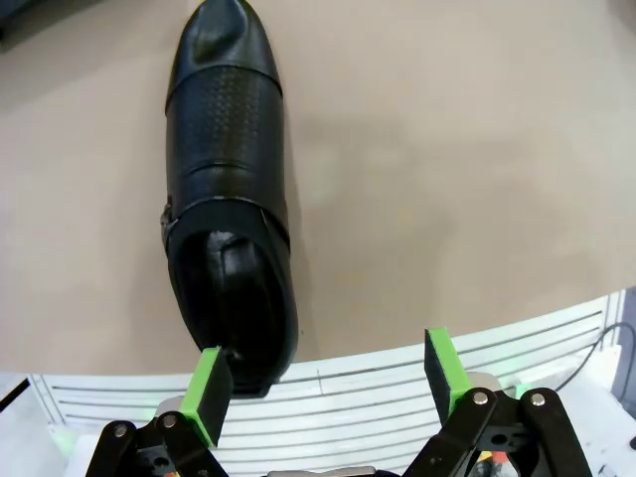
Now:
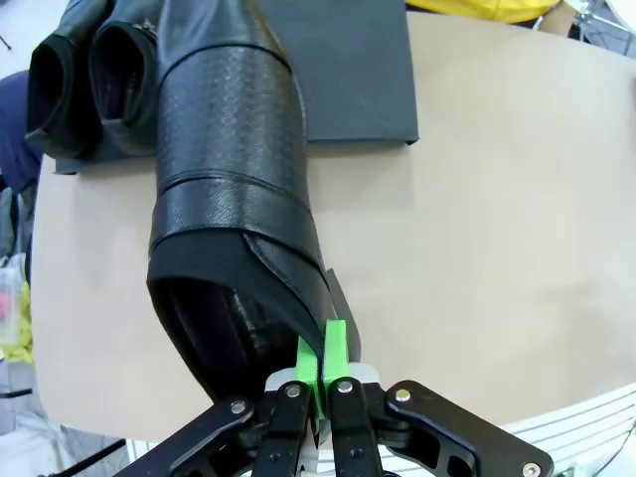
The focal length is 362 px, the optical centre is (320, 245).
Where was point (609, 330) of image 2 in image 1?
[553, 217]
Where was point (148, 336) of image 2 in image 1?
out of view
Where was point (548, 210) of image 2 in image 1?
[428, 19]
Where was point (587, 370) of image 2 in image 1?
[512, 277]
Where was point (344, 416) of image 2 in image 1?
on the gripper
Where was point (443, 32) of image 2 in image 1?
out of view
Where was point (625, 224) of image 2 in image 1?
[581, 56]
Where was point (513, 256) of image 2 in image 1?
[358, 92]
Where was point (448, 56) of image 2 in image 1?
out of view
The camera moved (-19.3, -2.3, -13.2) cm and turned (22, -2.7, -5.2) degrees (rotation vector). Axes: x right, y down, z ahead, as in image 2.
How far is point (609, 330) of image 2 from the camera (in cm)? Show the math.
In image 1: (553, 217)
Lens distortion: too large to triangulate
Depth ≈ 39.0 cm
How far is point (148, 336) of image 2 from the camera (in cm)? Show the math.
In image 1: out of view, so can't triangulate
Depth ≈ 40.0 cm
